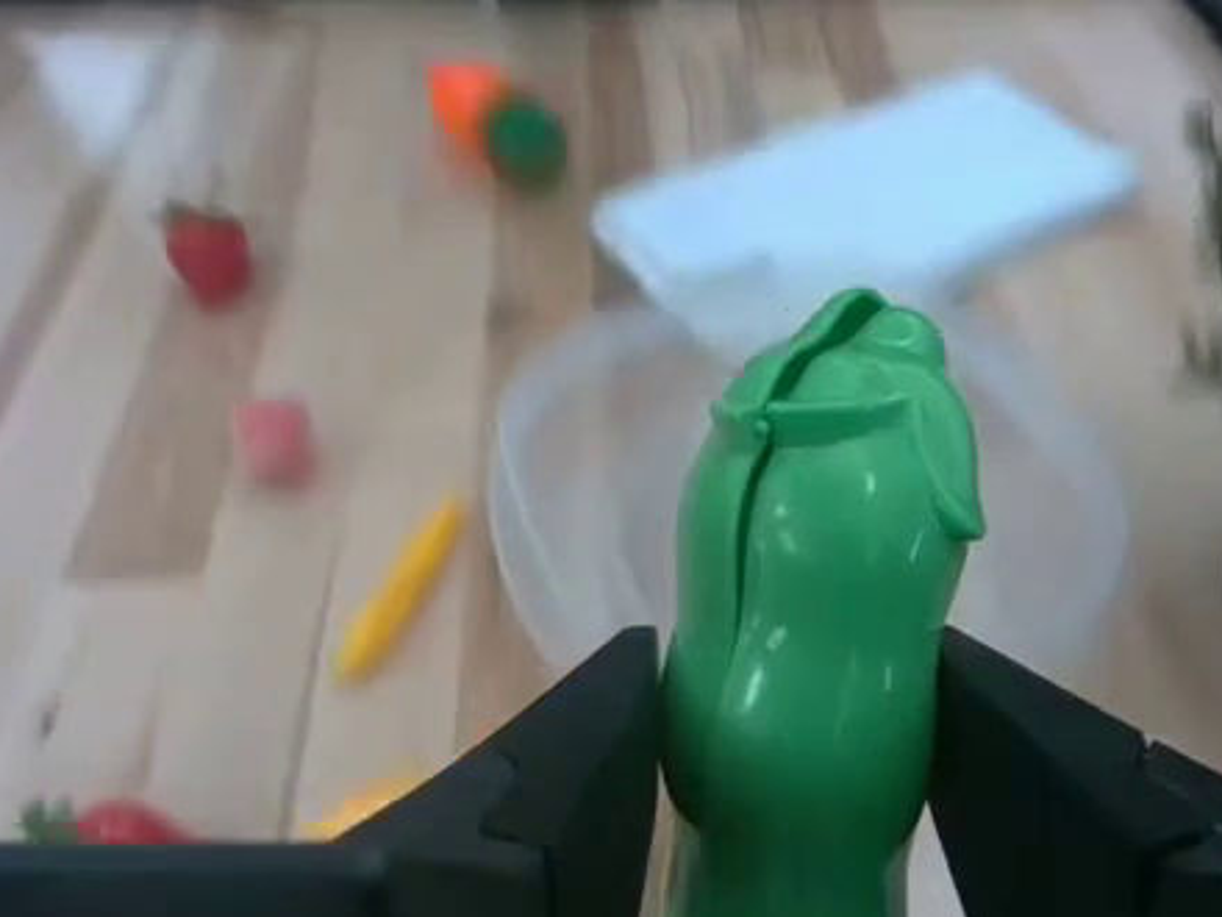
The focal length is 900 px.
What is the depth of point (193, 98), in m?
0.46
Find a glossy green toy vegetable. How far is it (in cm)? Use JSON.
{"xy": [831, 512], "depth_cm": 8.2}
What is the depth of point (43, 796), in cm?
25.3
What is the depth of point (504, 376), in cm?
35.0
